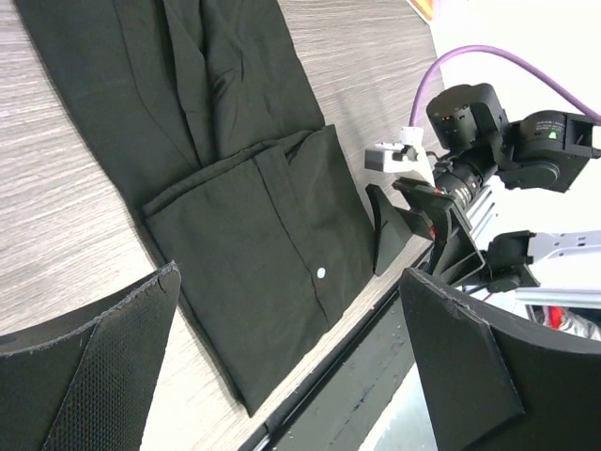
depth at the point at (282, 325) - 364 mm
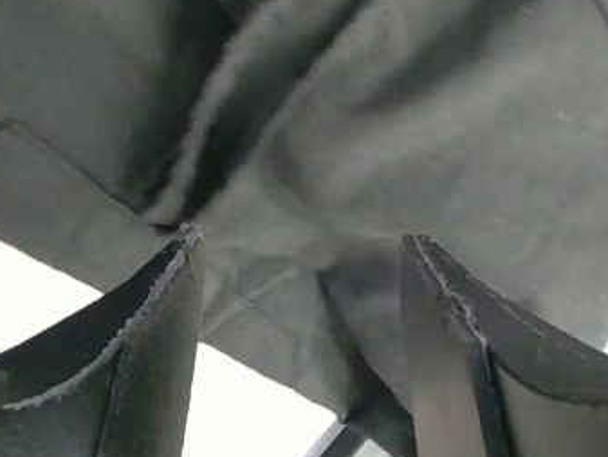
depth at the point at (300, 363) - 244 mm
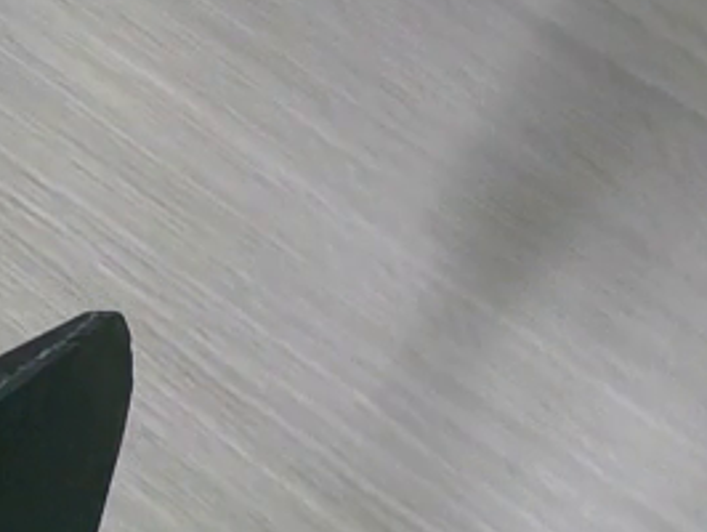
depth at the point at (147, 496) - 355 mm
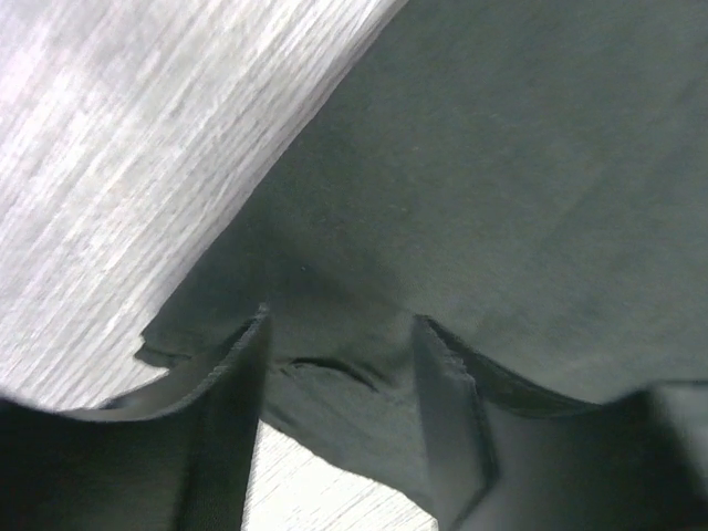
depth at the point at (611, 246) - 165 mm
